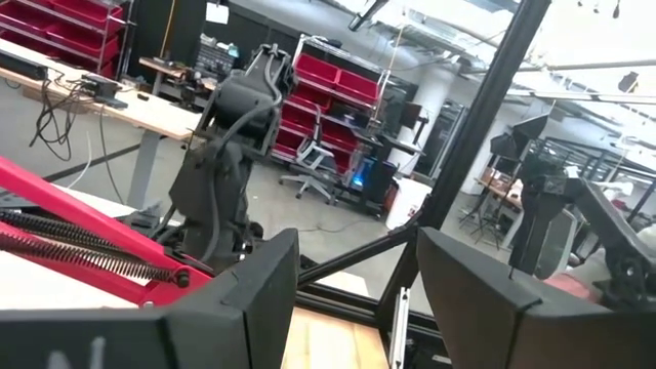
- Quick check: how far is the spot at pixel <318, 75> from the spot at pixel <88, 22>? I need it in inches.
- Roughly 102.9 in.
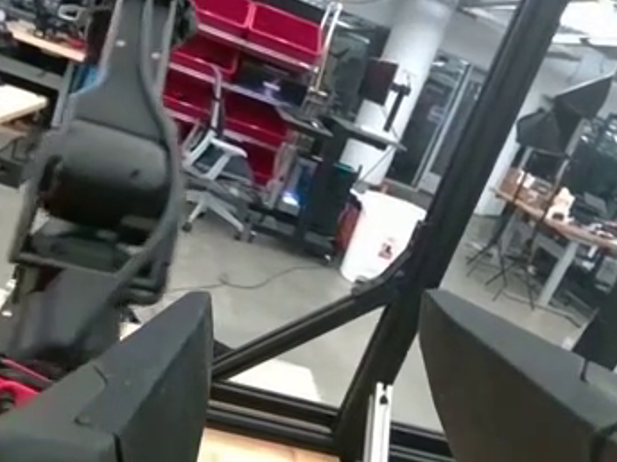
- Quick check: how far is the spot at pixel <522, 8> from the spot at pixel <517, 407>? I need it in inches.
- Roughly 22.8 in.
